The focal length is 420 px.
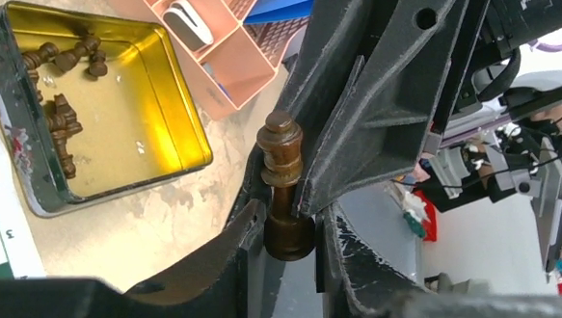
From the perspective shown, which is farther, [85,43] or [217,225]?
[217,225]

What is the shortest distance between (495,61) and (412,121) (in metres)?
0.151

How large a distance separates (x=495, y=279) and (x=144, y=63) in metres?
2.798

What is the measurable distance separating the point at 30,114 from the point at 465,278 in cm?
294.1

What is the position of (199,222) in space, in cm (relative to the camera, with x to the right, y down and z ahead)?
(-9.4, 7.3, 49.8)

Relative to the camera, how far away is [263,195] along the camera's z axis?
5.28 inches

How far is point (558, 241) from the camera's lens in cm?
66.7

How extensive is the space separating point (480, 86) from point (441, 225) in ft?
9.973

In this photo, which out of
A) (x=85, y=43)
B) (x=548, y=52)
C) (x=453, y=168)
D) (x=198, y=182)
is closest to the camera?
(x=548, y=52)

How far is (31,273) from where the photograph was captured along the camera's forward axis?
341 mm

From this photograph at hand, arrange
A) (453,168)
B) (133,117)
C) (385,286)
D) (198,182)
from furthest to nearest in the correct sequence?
(453,168)
(198,182)
(133,117)
(385,286)

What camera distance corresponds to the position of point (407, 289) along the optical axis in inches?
1.29

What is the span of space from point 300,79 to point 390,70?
31mm

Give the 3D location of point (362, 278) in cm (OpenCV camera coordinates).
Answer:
(1.6, 2.3, 7.9)

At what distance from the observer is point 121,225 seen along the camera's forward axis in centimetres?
41.7

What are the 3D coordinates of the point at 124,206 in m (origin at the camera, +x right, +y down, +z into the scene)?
(-0.153, 0.046, 0.426)

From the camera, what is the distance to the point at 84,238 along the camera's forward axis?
38.4cm

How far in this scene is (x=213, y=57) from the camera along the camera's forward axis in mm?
572

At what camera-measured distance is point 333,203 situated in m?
0.136

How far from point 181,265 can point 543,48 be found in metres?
0.400

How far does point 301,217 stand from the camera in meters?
0.126

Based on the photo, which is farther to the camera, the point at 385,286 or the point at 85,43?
the point at 85,43
